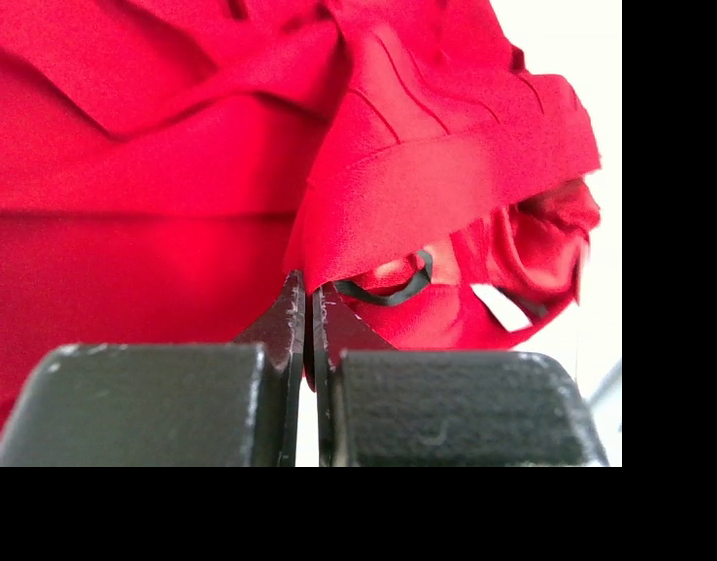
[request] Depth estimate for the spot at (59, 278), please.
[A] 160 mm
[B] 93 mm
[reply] A
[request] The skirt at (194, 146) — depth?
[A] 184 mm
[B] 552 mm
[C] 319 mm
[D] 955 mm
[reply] A
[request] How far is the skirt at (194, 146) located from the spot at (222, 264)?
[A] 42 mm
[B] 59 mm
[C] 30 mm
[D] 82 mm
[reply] B
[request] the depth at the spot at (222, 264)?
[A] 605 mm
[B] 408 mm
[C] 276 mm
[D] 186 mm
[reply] D
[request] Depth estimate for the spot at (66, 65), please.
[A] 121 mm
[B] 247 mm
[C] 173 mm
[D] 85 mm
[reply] C
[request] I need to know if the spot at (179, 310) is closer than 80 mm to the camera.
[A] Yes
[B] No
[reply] B
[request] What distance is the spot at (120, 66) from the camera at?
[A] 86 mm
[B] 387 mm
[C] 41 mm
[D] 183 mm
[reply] D
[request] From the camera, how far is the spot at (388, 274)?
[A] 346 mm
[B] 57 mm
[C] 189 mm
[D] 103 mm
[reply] C
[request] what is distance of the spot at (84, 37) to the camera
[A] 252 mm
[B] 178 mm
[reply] B
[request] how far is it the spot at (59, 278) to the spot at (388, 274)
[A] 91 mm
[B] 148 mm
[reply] B
